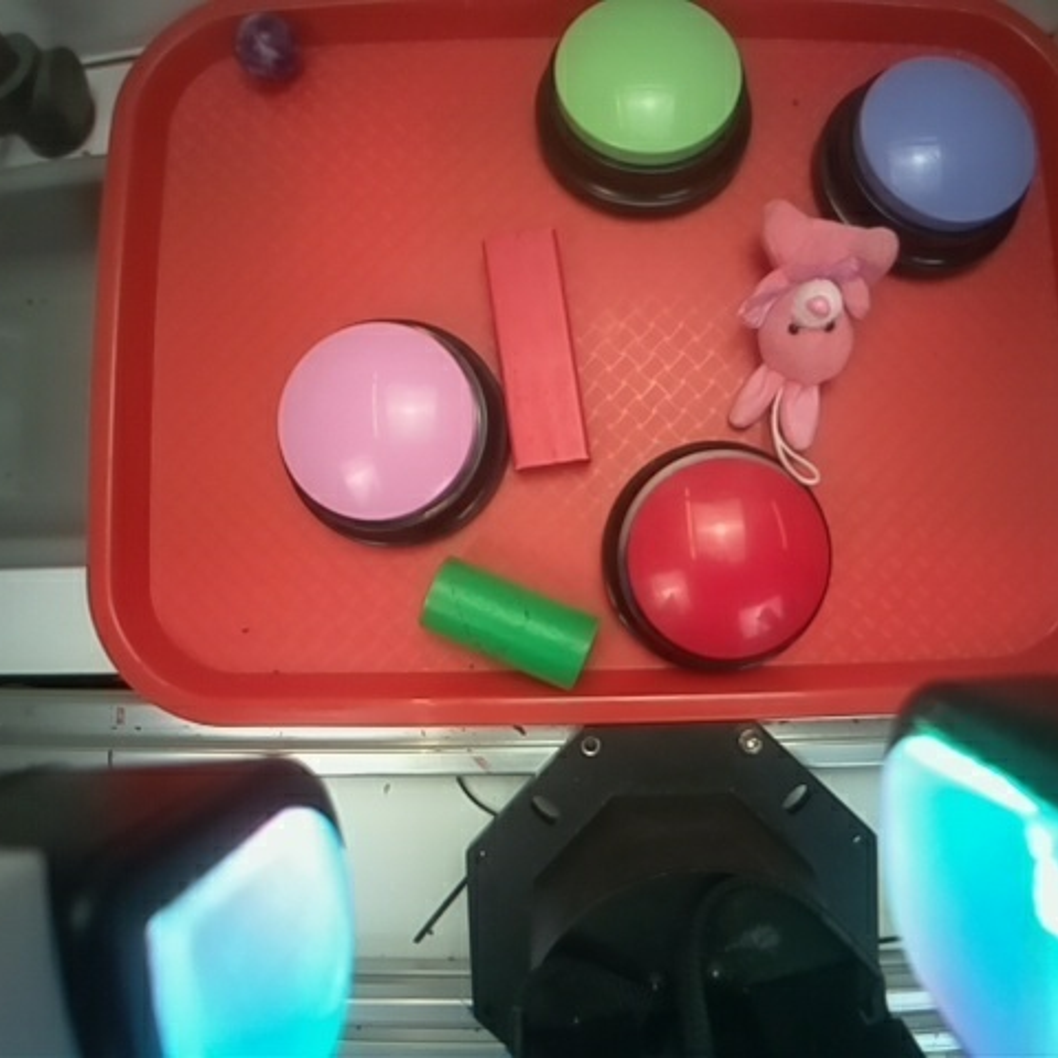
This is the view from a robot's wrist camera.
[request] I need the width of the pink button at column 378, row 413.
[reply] It's about 7.4 centimeters across.
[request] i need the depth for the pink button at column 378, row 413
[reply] About 26.3 centimeters from the camera.
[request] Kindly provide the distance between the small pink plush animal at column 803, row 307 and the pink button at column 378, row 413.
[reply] approx 15.8 centimeters
